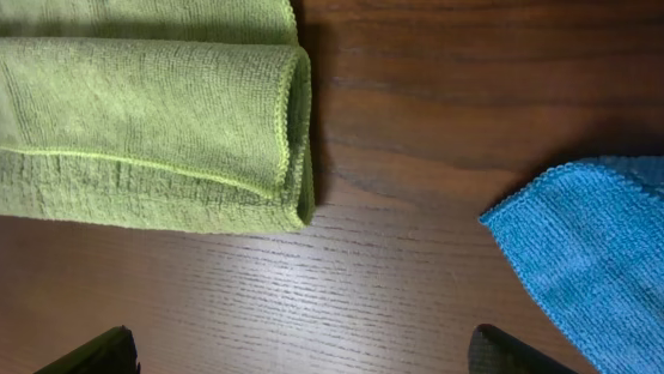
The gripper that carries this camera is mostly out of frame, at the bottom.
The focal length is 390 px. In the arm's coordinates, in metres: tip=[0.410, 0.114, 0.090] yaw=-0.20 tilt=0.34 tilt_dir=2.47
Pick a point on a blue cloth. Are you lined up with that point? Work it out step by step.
Blue cloth: pixel (585, 229)
Where the gripper would land: (361, 233)
Gap right in the image ≈ 0.088 m
Gap up in the image ≈ 0.014 m
Image right, in the arm's axes = (cos(yaw), sin(yaw)) = (cos(-0.20), sin(-0.20)) = (0.980, -0.199)
Image up, in the arm's axes = (-sin(yaw), cos(yaw)) = (0.199, 0.980)
Move = gap right × image right + gap up × image up = 0.088 × (0.980, -0.199) + 0.014 × (0.199, 0.980) = (0.089, -0.004) m
New position = tip + move = (0.410, 0.114) + (0.089, -0.004) = (0.499, 0.110) m
Length of the move = √(0.089² + (-0.004)²) = 0.089 m
Lined up (within 0.02 m)? 0.089 ≥ 0.02, so no
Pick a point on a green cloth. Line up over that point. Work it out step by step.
Green cloth: pixel (115, 112)
Where the gripper would land: (361, 233)
Gap right in the image ≈ -0.127 m
Gap up in the image ≈ 0.055 m
Image right, in the arm's axes = (cos(yaw), sin(yaw)) = (cos(-0.20), sin(-0.20)) = (0.980, -0.199)
Image up, in the arm's axes = (-sin(yaw), cos(yaw)) = (0.199, 0.980)
Move = gap right × image right + gap up × image up = -0.127 × (0.980, -0.199) + 0.055 × (0.199, 0.980) = (-0.114, 0.079) m
New position = tip + move = (0.410, 0.114) + (-0.114, 0.079) = (0.296, 0.193) m
Length of the move = √((-0.114)² + 0.079²) = 0.139 m
Lined up before moving (within 0.02 m)? 0.139 ≥ 0.02, so no
